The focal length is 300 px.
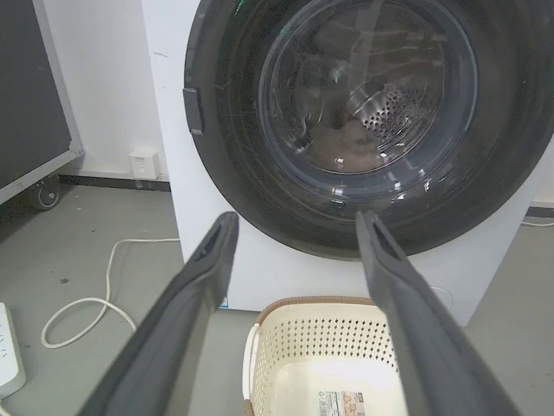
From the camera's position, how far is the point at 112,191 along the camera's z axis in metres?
1.202

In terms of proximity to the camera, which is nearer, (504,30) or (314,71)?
(504,30)

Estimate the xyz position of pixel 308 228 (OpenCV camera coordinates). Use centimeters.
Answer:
(5.3, 3.4, 49.0)

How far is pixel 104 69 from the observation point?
994mm

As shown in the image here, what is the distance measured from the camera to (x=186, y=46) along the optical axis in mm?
399

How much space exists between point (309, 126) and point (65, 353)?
2.152 feet

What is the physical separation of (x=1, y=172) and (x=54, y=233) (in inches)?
8.96

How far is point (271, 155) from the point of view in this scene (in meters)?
0.478

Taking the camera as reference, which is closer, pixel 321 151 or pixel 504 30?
pixel 504 30

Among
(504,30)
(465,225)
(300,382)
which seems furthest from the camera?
(300,382)

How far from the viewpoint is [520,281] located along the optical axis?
2.495ft

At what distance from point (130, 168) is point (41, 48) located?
1.495 feet

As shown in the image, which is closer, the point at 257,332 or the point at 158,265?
the point at 257,332

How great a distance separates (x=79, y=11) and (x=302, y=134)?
911 mm

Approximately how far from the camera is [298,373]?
57.2 cm

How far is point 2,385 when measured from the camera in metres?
0.539

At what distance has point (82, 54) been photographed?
980mm

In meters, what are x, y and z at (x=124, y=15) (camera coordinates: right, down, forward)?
(-0.460, -0.580, 0.898)

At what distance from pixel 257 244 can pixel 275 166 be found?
162 millimetres

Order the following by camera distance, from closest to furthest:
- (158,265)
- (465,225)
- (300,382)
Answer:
(465,225) < (300,382) < (158,265)

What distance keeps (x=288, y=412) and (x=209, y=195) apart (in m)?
0.397

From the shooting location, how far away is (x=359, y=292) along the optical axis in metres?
0.594

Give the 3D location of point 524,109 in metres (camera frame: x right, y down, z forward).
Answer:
(0.313, -0.124, 0.342)
